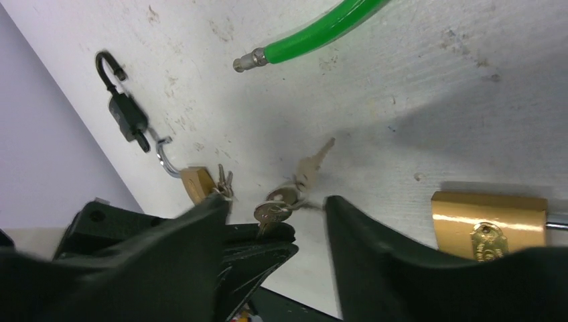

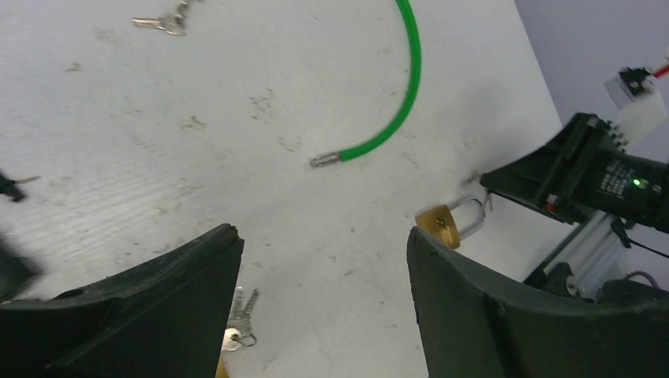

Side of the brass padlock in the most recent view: right.
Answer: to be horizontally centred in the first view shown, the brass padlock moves right.
